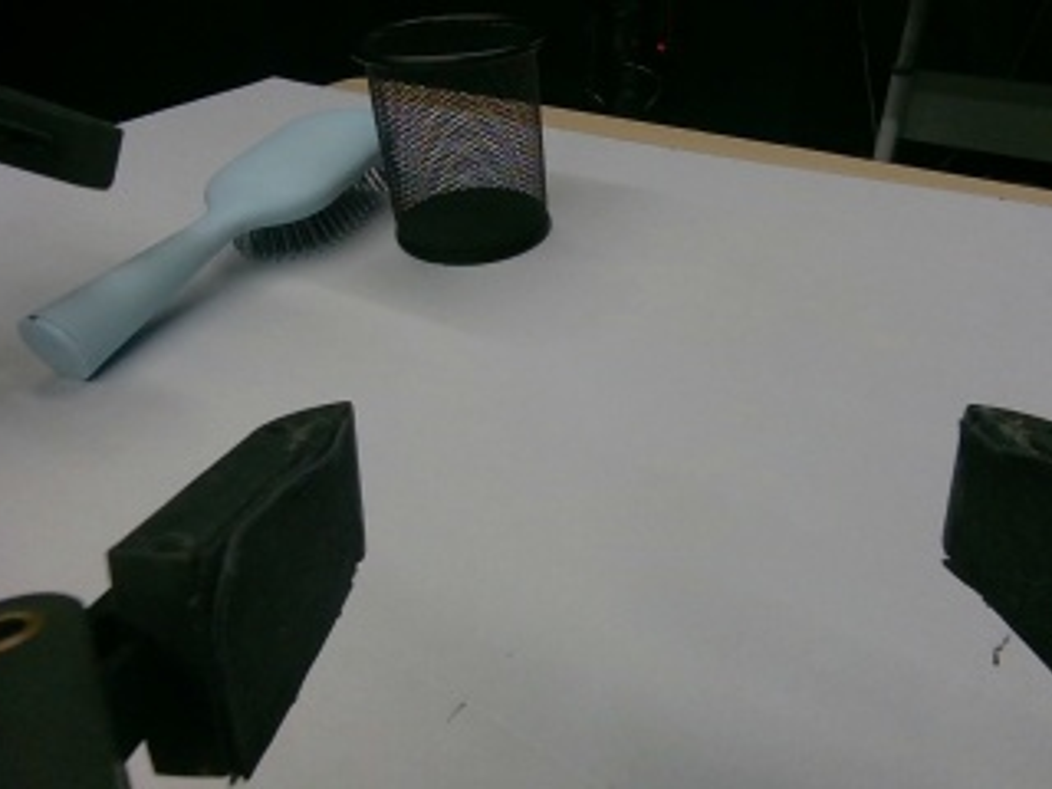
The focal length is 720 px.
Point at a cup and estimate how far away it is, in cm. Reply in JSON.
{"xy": [448, 64], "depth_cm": 29.6}
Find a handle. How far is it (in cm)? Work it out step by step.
Location: (80, 327)
Edge pixels: (40, 356), (206, 262)
Span in the image = √((206 − 40)² + (356 − 262)²) = 191 px
Physical span ≈ 7.9 cm
Distance from the camera = focal length × physical span / span in the image = 720 × 7.9 / 191 = 29.8 cm
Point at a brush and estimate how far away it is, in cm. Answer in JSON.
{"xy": [297, 189], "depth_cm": 35.2}
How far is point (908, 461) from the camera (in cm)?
24.1
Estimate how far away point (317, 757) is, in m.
0.17
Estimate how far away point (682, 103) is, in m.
1.89
